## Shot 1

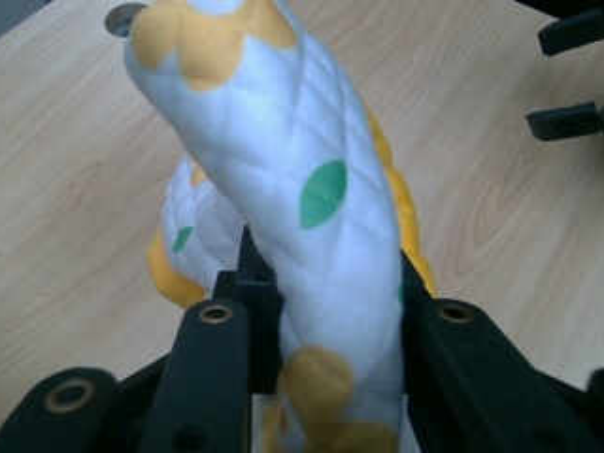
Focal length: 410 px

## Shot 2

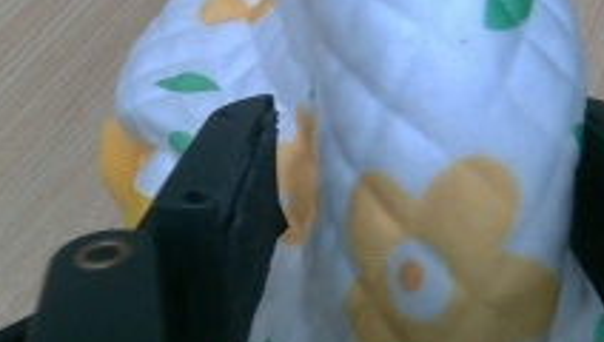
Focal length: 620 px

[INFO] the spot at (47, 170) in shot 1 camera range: 30.9 centimetres
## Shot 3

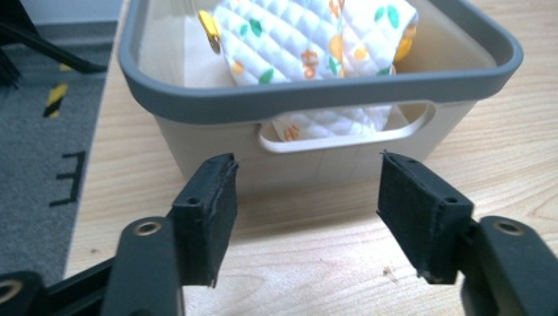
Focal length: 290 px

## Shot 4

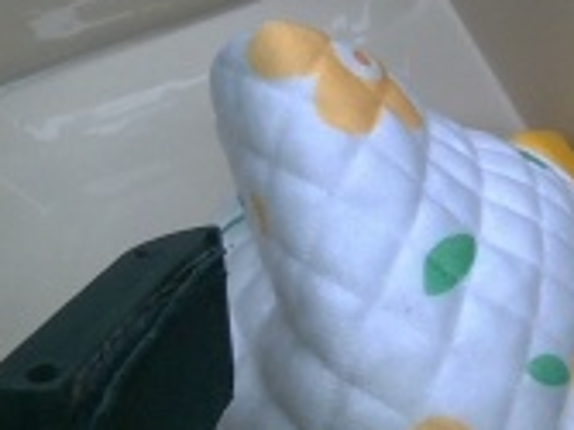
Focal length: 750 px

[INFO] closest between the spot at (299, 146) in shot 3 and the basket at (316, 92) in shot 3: the basket at (316, 92) in shot 3
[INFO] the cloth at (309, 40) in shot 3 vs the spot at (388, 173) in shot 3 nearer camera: the spot at (388, 173) in shot 3
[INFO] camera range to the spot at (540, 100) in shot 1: 36.6 centimetres
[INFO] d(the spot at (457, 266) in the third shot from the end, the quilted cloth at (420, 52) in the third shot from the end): 2.7 centimetres
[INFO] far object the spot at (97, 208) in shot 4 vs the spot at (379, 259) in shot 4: the spot at (97, 208) in shot 4
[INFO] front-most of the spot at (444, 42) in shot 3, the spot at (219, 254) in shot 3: the spot at (219, 254) in shot 3
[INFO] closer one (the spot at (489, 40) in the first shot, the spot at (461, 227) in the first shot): the spot at (461, 227) in the first shot
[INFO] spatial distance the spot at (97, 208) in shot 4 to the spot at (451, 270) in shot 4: 16.0 centimetres
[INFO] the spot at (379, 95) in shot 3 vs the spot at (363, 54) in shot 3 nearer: the spot at (379, 95) in shot 3
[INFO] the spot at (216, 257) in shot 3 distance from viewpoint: 7.6 centimetres
